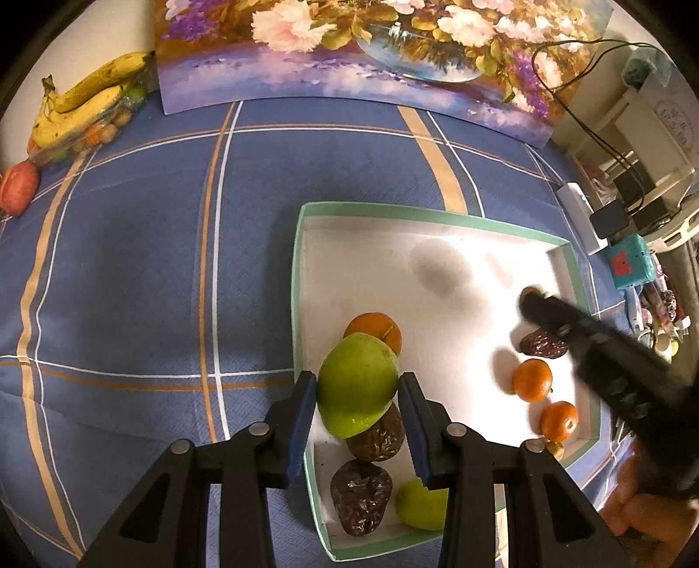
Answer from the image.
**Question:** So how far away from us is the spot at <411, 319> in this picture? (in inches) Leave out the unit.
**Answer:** 7.2

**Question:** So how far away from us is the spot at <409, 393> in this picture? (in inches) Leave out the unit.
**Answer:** 4.0

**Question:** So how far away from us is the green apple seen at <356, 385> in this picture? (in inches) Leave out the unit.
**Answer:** 4.4

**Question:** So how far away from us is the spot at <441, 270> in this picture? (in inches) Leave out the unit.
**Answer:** 7.9

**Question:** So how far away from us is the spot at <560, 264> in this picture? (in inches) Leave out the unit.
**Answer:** 9.3

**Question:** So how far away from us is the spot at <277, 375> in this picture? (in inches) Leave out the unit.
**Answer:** 6.2

